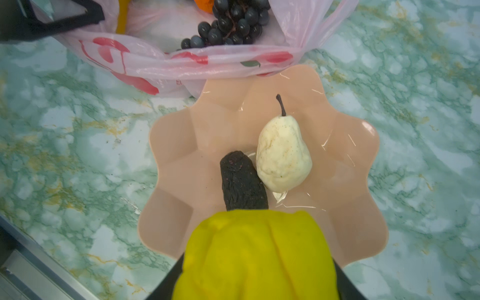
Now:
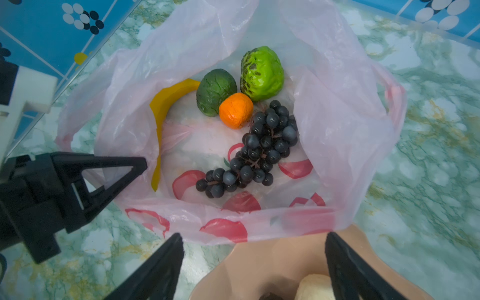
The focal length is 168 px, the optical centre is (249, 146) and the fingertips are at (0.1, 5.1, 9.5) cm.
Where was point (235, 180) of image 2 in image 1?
[203, 43]
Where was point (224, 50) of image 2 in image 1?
out of view
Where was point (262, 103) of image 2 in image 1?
out of view
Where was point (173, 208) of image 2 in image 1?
[131, 39]
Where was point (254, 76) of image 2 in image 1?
out of view
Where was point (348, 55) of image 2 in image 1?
out of view
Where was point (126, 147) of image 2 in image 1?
out of view
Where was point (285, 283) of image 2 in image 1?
[250, 150]
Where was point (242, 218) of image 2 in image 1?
[204, 50]
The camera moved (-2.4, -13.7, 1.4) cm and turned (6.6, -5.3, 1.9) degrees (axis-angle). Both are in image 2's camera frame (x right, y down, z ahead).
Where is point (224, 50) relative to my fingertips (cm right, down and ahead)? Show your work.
Match in image 1: out of view, so can't triangulate
Depth by eye ≈ 20.1 cm
Right of the camera ≈ -2.9 cm
Down from the camera ≈ -10.8 cm
From the fingertips = (right, down, depth) - fingertips = (-2.9, -10.8, 20.1) - (0.1, 5.1, 9.5) = (-3.0, -15.9, 10.6) cm
Between the fingers? no
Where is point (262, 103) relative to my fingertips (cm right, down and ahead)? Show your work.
Match in image 1: out of view, so can't triangulate
Depth by eye ≈ 28.6 cm
Right of the camera ≈ 2.3 cm
Down from the camera ≈ -6.9 cm
From the fingertips = (right, down, depth) - fingertips = (2.3, -6.9, 28.6) - (0.1, 5.1, 9.5) = (2.2, -12.0, 19.1) cm
Between the fingers? no
